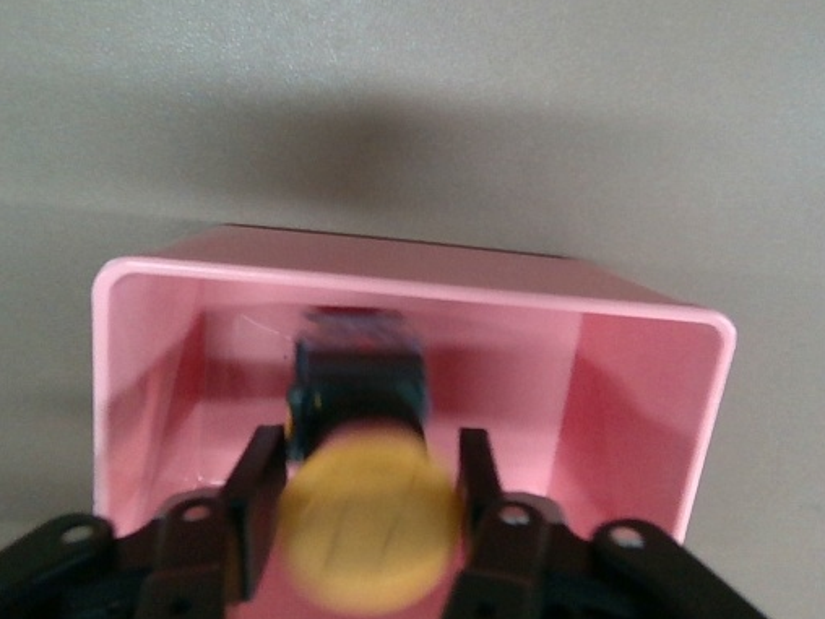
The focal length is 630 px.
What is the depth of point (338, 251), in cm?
17.4
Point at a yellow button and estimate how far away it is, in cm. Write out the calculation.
Pixel: (367, 538)
Edges: (286, 565), (450, 483)
Size in the image = sqrt((450 - 286)^2 + (565 - 483)^2) = 183 px
Physical size ≈ 3.8 cm
Distance = focal length * physical size / size in the image = 630 * 3.8 / 183 = 13.1 cm
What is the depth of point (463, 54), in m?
0.199
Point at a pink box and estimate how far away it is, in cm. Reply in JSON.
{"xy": [591, 376], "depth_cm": 21.2}
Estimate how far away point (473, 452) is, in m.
0.142
